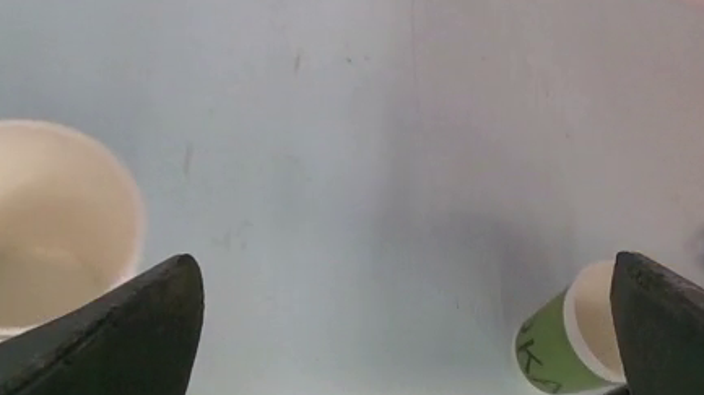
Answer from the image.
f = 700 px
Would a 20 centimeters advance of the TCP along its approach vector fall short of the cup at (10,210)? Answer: no
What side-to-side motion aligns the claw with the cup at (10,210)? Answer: left by 18.4 centimeters
